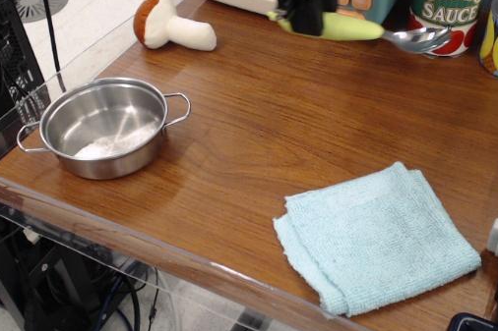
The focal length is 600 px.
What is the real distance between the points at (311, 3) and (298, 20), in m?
0.032
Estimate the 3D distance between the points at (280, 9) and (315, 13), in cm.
3.4
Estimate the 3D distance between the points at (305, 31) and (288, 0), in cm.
4.9
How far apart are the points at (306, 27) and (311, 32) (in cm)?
0.6
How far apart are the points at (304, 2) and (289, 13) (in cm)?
2.0
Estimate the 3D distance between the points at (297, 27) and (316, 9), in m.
0.034
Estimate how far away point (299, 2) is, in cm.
45.0
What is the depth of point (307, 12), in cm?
47.0
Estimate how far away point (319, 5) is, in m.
0.461
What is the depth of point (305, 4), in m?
0.452
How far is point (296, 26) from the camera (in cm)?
48.5
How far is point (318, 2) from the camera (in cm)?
45.8
